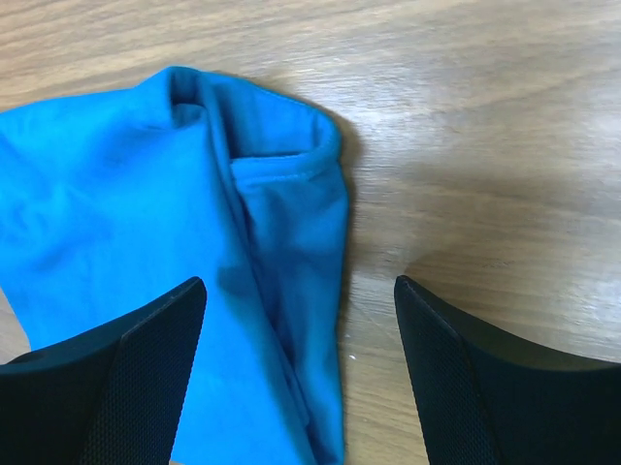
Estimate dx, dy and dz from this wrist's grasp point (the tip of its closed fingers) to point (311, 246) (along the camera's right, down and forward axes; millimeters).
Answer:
(6, -15, 5)

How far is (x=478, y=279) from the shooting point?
0.136 metres

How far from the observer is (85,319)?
0.252 m

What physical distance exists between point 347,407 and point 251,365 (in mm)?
52

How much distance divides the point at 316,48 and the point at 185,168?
0.071 m

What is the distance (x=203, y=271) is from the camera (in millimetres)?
176

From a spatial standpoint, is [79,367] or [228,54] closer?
[79,367]

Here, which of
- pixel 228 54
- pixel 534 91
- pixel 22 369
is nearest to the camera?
pixel 22 369

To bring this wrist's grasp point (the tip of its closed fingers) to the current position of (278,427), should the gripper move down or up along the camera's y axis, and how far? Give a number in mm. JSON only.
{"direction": "down", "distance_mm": 68}

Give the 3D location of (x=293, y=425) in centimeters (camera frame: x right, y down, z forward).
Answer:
(-0.9, 8.7, 17.3)

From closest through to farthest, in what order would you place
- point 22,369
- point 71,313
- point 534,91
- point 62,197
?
point 22,369
point 534,91
point 62,197
point 71,313

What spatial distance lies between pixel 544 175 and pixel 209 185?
0.398 ft

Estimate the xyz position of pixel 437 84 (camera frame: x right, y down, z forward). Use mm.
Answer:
(41, -49, 124)

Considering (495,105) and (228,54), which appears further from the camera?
(228,54)

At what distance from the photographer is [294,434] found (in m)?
0.173

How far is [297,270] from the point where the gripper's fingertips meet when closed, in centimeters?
1.1

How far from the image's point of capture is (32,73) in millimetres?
219

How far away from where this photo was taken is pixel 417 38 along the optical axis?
123 millimetres

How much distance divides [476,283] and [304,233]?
0.220ft

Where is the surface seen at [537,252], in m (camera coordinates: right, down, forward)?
(0.074, 0.006, 0.125)

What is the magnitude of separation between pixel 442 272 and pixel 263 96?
9.6cm

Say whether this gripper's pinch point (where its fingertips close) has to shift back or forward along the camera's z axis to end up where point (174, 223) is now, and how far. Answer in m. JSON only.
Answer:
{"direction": "forward", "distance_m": 0.029}

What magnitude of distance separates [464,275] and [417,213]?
0.093ft

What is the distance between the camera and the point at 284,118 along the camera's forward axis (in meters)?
0.146

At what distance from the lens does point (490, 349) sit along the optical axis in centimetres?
7.7

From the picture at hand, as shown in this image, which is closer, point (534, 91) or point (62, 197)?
point (534, 91)

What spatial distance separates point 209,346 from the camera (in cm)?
17.8
